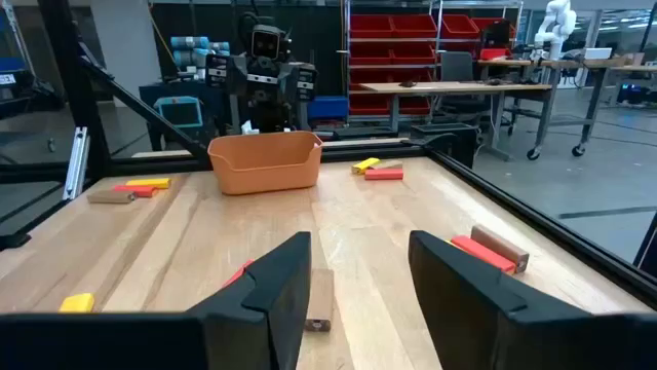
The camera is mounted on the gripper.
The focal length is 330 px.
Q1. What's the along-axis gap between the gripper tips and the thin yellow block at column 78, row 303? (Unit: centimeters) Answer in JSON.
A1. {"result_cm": 16.1}

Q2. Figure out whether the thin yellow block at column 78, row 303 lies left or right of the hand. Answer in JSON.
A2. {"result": "left"}

